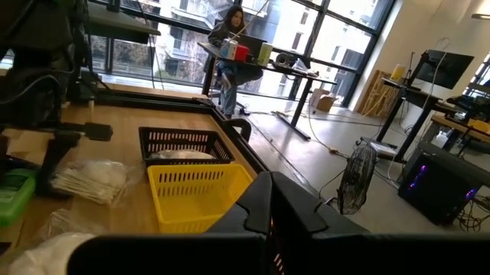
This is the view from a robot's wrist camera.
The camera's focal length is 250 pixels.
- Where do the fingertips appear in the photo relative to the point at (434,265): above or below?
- above
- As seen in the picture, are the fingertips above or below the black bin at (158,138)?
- below
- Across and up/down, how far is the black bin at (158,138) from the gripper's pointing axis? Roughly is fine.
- 7 inches left, 4 inches down
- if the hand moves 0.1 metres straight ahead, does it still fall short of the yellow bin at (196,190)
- yes
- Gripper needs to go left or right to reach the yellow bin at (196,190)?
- left
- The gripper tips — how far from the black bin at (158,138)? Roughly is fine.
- 16 inches
